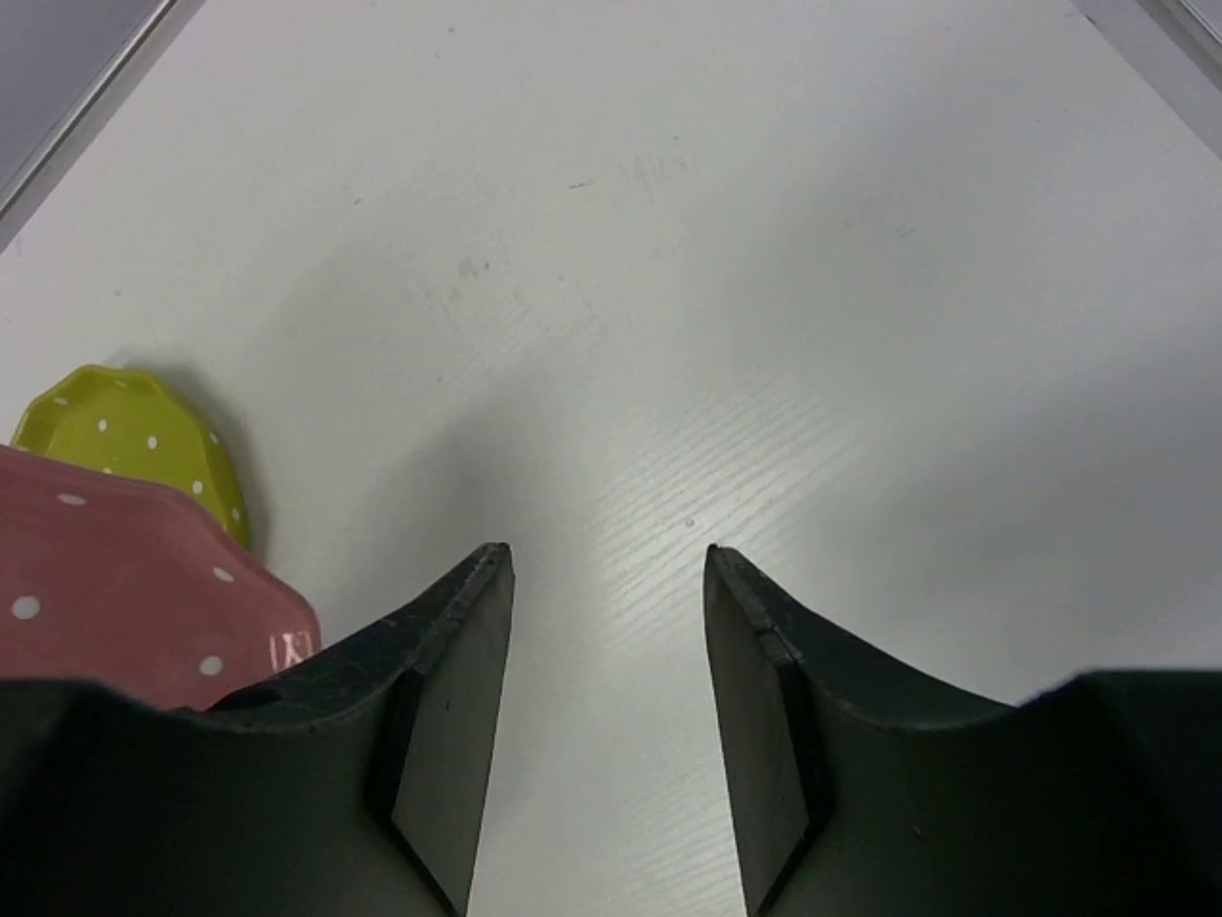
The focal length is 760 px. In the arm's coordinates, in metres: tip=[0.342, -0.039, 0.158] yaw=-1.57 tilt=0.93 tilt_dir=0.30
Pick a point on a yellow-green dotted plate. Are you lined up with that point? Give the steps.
Yellow-green dotted plate: pixel (111, 421)
Spot straight below the gripper: (758, 515)
Error right in the picture: about -0.366 m
Error up in the picture: about 0.048 m
Picture right, in the arm's axes = (cos(yaw), sin(yaw)) = (cos(-1.57), sin(-1.57)) = (0.001, -1.000)
Picture up, in the arm's axes = (-sin(yaw), cos(yaw)) = (1.000, 0.001)
Move = error right * picture right + error up * picture up = -0.366 * (0.001, -1.000) + 0.048 * (1.000, 0.001) = (0.048, 0.366) m
Target = tip + move = (0.342, -0.039) + (0.048, 0.366) = (0.390, 0.327) m
Length of the move = sqrt(0.048^2 + 0.366^2) = 0.369 m
Lined up (within 0.02 m)? 0.369 >= 0.02, so no
